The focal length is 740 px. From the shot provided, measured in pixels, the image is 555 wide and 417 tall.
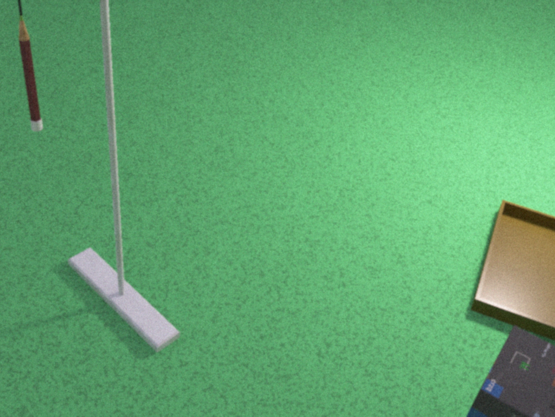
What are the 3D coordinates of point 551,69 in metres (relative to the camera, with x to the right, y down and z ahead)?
(0.466, -0.237, 1.268)

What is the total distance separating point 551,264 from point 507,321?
123 mm

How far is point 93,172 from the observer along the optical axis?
953mm

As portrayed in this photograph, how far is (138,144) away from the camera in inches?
39.56

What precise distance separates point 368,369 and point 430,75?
0.608 metres

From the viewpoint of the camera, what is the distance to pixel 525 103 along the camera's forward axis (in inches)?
46.42

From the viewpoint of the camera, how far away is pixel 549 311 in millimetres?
853

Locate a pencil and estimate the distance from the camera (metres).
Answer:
(29, 77), 0.548 metres

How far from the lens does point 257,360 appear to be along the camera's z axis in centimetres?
76.4

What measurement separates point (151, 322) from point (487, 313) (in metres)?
0.375

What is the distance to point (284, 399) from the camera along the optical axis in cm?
73.3

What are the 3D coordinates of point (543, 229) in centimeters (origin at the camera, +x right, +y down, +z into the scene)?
(34.0, 2.7, 95.6)

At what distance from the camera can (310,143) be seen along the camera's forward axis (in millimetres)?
1045

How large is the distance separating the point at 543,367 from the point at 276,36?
2.824ft

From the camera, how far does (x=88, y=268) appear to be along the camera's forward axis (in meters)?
0.815
